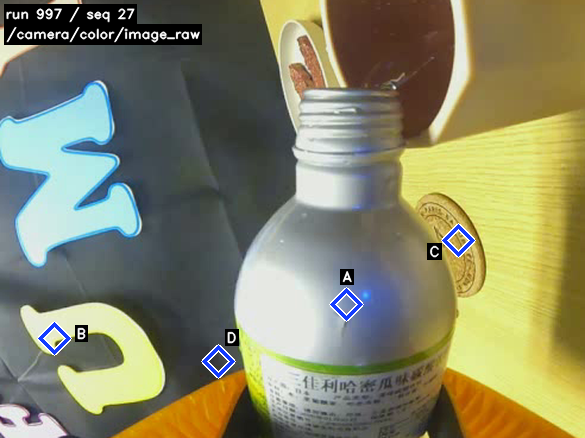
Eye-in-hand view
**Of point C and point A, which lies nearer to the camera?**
Point A

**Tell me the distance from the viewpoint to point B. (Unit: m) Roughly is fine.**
0.70 m

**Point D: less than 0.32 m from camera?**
No

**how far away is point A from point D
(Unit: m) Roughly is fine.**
0.74 m

